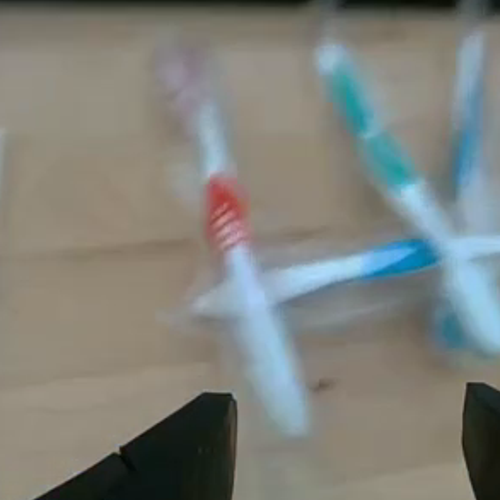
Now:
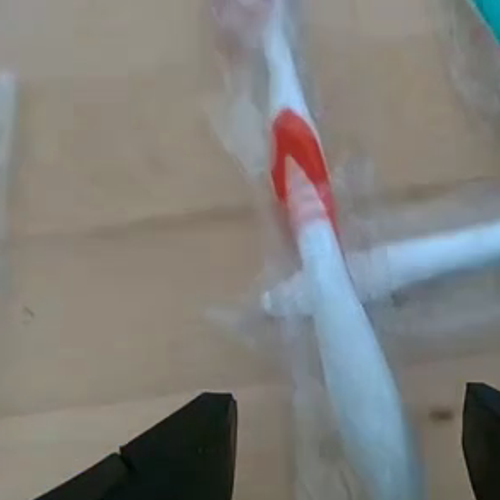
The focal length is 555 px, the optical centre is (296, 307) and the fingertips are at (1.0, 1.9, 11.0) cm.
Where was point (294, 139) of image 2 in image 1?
[225, 193]
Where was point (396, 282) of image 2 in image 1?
[287, 294]
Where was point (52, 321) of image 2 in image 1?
[35, 318]
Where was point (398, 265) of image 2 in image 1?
[288, 282]
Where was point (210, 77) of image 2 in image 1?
[159, 146]
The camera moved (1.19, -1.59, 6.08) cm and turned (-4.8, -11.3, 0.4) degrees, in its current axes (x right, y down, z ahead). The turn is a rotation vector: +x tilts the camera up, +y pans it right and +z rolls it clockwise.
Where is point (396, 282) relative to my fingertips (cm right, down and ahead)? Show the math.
In image 1: (287, 294)
Lens distortion: small
Without the rotation = (287, 294) rotated by (4.8, 11.3, -0.4) degrees = (398, 246)
Shift in y = 246 - 282 = -36 px
Pixels from centre = 246 - 307 = -61 px
Depth = (focal length * move down - pixels from centre * move ahead) / shift = (555 * (-1.59) - (-61) * 6.08) / (-36) = (-882.45 - (-370.88)) / (-36) = -511.57 / (-36) = 14.2 cm
Right of the camera = (x - centre x) * depth / focal length = (396 - 296) * 14.2 / 555 = 2.6 cm
Down from the camera = (y - centre y) * depth / focal length = (282 - 307) * 14.2 / 555 = -0.6 cm
Offset = (right, down, depth) - fingertips = (2.6, -0.6, 14.2) - (1.0, 1.9, 11.0) = (1.6, -2.5, 3.2) cm
If I closed now, would that point be between the fingertips? no
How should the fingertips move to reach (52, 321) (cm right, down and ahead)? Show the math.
In image 1: (35, 318)
Lens distortion: small
Without the rotation = (35, 318) rotated by (4.8, 11.3, -0.4) degrees = (158, 273)
Shift in x = 158 - 52 = 106 px
Pixels from centre = 158 - 296 = -138 px
Depth = (focal length * move right - pixels from centre * move ahead) / shift = (555 * 1.19 - (-138) * 6.08) / 106 = (660.45 - (-839.04)) / 106 = 1499.49 / 106 = 14.1 cm
Right of the camera = (x - centre x) * depth / focal length = (52 - 296) * 14.1 / 555 = -6.2 cm
Down from the camera = (y - centre y) * depth / focal length = (321 - 307) * 14.1 / 555 = 0.4 cm
Offset = (right, down, depth) - fingertips = (-6.2, 0.4, 14.1) - (1.0, 1.9, 11.0) = (-7.2, -1.5, 3.1) cm
If I closed now, would that point be between the fingertips? no
